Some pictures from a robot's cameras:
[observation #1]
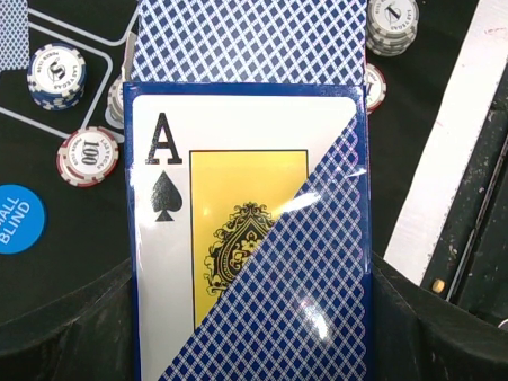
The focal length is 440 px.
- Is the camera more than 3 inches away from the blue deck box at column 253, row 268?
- yes
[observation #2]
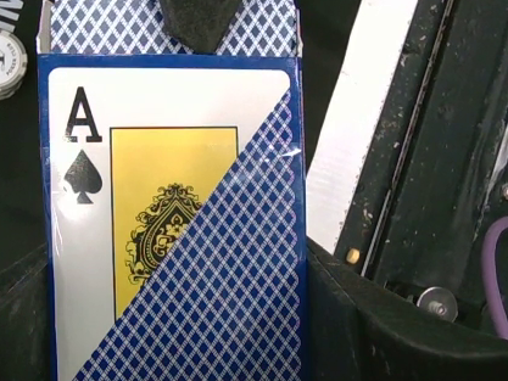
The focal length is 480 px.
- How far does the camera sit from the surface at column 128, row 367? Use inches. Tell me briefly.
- Around 4.4 inches.
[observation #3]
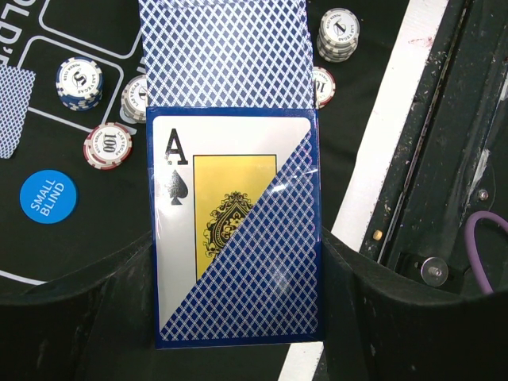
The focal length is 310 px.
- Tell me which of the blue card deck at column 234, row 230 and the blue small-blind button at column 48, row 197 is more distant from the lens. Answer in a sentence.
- That's the blue small-blind button.
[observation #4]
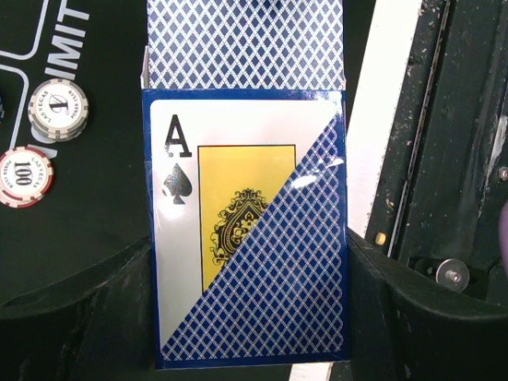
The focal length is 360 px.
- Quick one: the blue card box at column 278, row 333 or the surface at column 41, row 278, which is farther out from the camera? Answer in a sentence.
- That's the surface at column 41, row 278.
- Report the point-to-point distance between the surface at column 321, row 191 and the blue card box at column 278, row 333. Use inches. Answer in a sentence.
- My estimate is 1.9 inches.
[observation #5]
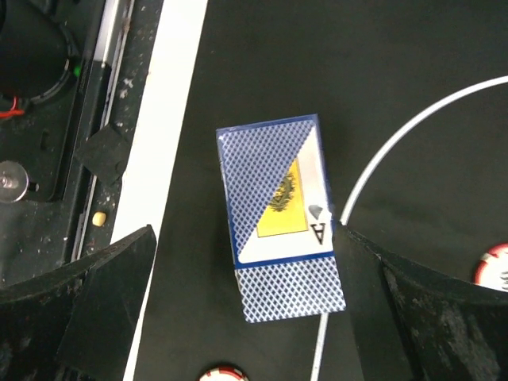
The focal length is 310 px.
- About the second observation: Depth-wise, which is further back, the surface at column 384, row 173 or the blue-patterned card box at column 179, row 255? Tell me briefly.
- The surface at column 384, row 173.
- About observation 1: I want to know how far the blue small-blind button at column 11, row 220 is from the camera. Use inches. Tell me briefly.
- 12.9 inches or so.
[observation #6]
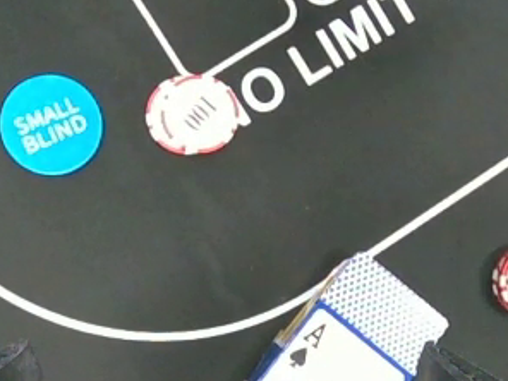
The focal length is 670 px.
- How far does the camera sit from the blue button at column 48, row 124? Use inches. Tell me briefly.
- Looks like 13.6 inches.
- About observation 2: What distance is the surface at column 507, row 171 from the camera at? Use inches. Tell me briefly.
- 14.2 inches, roughly.
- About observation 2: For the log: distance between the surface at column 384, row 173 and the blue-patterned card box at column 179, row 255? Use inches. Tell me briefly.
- Looks like 10.3 inches.
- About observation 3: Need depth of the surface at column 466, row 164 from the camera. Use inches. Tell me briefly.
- Around 13.1 inches.
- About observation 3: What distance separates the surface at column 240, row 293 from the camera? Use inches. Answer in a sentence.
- The surface at column 240, row 293 sits about 4.6 inches away.
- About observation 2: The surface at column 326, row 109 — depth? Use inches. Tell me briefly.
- Estimated at 13.3 inches.
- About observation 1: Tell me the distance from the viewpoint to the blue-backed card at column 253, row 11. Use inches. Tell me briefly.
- About 4.9 inches.
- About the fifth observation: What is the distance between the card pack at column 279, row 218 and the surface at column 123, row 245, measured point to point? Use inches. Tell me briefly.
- Best guess: 3.9 inches.
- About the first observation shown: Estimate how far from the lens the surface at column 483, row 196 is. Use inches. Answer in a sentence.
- It's about 13.5 inches away.
